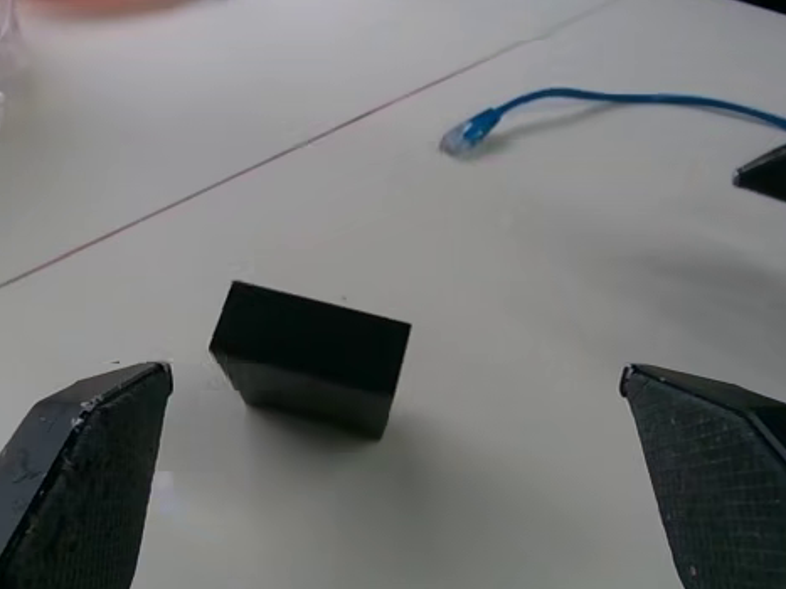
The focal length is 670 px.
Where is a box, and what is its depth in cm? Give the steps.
Position in the image: (312, 355)
Opposite edges: (212, 334), (398, 383)
Span in pixels = √((398 − 212)² + (383 − 334)²) = 192 px
Actual span ≈ 4.0 cm
Depth = focal length × actual span ÷ span in pixels = 670 × 4.0 ÷ 192 = 14.0 cm
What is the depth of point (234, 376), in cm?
15.2
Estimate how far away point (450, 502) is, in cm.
15.6
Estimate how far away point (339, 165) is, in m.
0.263
